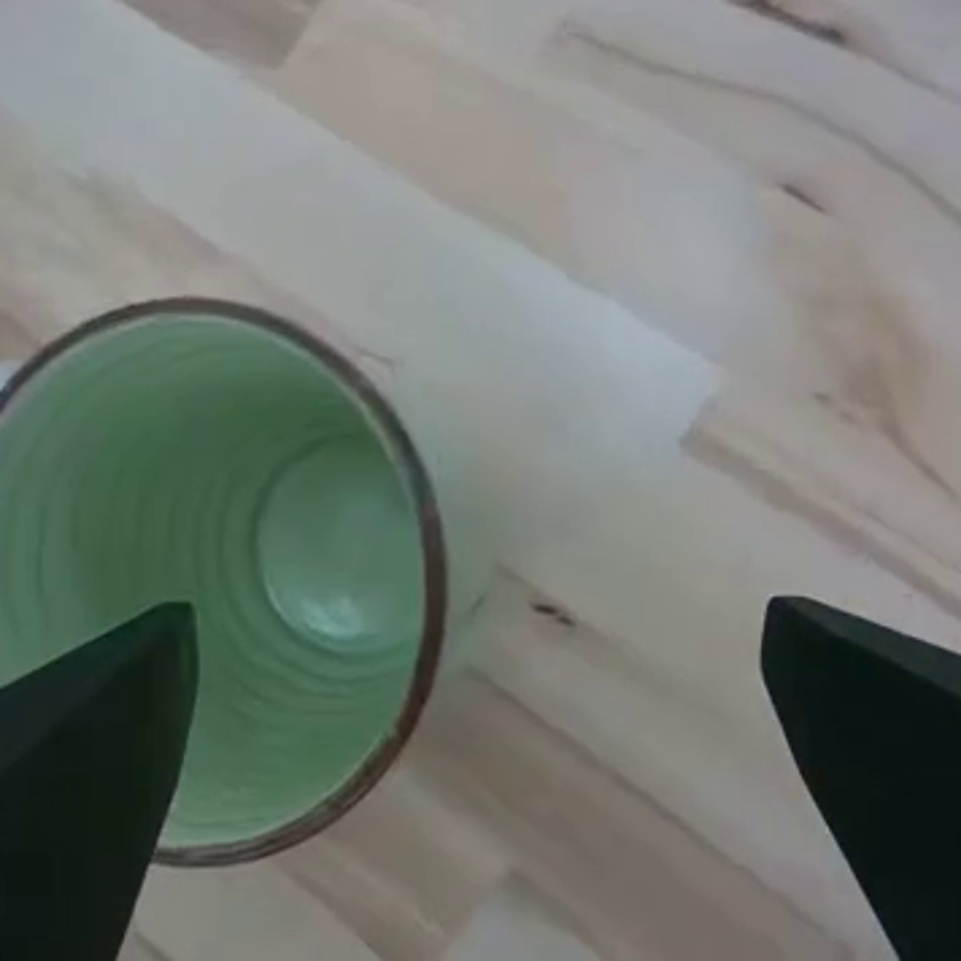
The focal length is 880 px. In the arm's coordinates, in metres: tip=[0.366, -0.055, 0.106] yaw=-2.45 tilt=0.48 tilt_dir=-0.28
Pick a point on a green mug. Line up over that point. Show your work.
Green mug: pixel (193, 573)
Going straight down, the gripper lands at: (570, 567)
Gap right in the image ~ -0.085 m
Gap up in the image ~ -0.001 m
Image right, in the arm's axes = (cos(yaw), sin(yaw)) = (cos(-2.45), sin(-2.45)) = (-0.770, -0.638)
Image up, in the arm's axes = (-sin(yaw), cos(yaw)) = (0.638, -0.770)
Move = gap right * image right + gap up * image up = -0.085 * (-0.770, -0.638) + (-0.001) * (0.638, -0.770) = (0.065, 0.055) m
Goal = tip + move = (0.366, -0.055) + (0.065, 0.055) = (0.431, 0.000) m
Length of the move = sqrt(0.065**2 + 0.055**2) = 0.085 m
Lined up before moving (within 0.02 m)? 0.085 >= 0.02, so no
